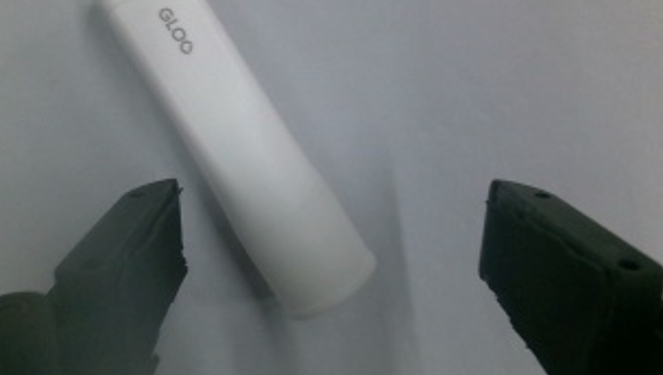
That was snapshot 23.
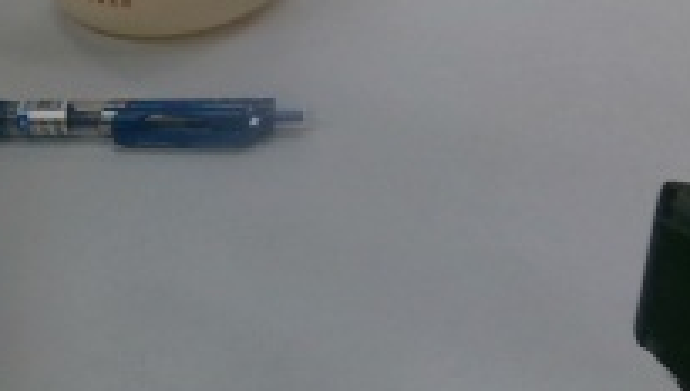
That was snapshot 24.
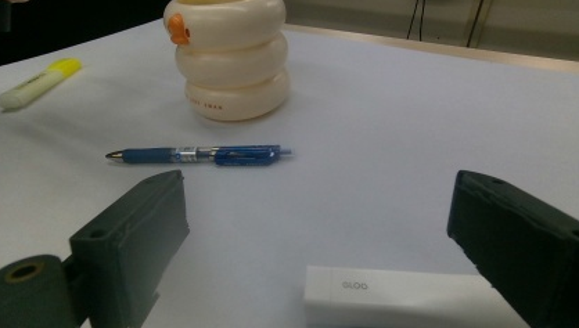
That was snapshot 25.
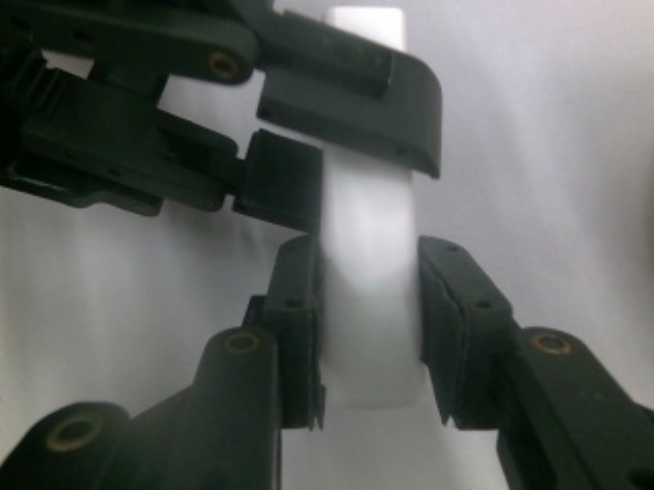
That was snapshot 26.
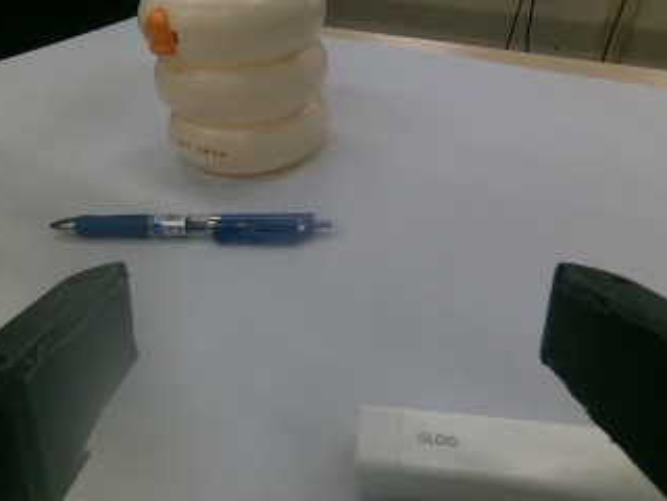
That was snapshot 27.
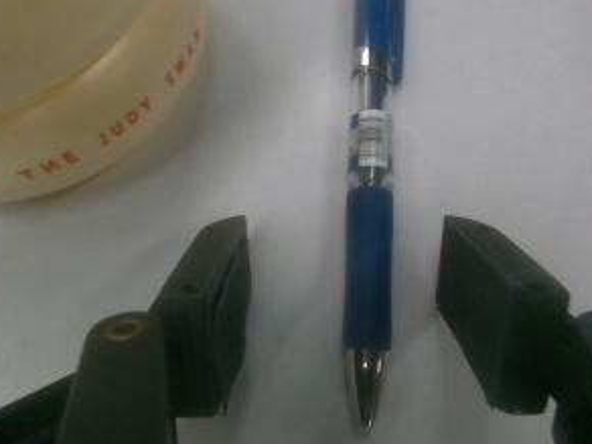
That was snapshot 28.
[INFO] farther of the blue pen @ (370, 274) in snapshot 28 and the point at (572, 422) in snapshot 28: The blue pen @ (370, 274) in snapshot 28.
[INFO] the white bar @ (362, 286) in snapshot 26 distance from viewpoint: 8.7 cm.
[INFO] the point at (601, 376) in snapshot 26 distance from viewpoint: 6.1 cm.
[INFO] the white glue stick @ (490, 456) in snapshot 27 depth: 12.0 cm.
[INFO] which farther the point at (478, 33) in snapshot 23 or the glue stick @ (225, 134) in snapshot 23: The point at (478, 33) in snapshot 23.
